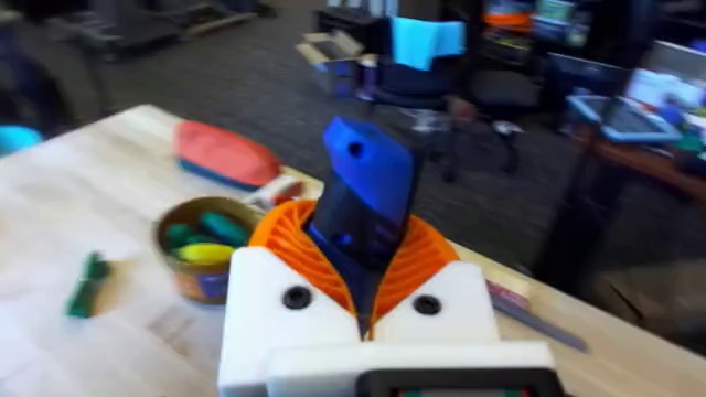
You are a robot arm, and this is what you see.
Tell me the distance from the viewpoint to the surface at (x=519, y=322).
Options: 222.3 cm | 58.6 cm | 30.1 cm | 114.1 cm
58.6 cm

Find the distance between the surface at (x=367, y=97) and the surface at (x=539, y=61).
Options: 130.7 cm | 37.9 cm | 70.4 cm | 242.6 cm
130.7 cm

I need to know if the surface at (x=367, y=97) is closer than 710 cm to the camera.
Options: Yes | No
Yes

